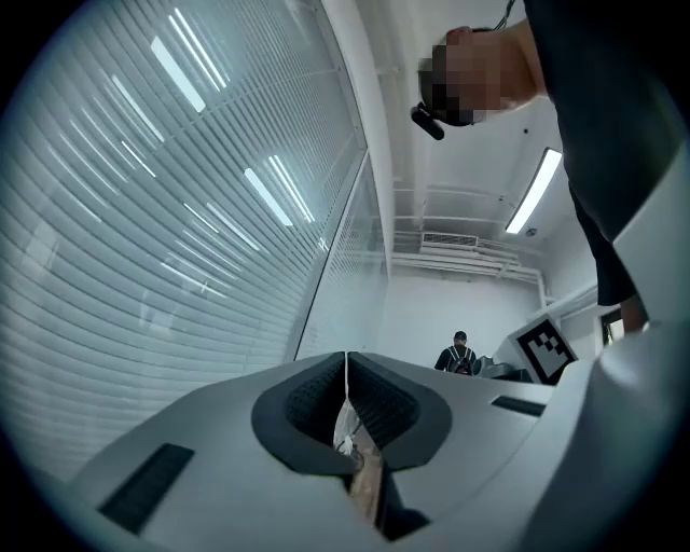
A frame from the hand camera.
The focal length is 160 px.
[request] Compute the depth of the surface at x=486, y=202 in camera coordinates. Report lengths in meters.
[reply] The camera is 1.83 metres from the surface at x=486, y=202.
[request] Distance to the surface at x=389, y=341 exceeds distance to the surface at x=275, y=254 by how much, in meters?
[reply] By about 2.01 metres.
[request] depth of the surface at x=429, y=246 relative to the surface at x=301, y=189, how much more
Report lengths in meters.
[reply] Approximately 1.95 metres.
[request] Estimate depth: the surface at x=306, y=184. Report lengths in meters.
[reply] Estimated at 0.45 metres.
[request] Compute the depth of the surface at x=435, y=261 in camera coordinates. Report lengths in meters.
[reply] 2.47 metres from the camera.
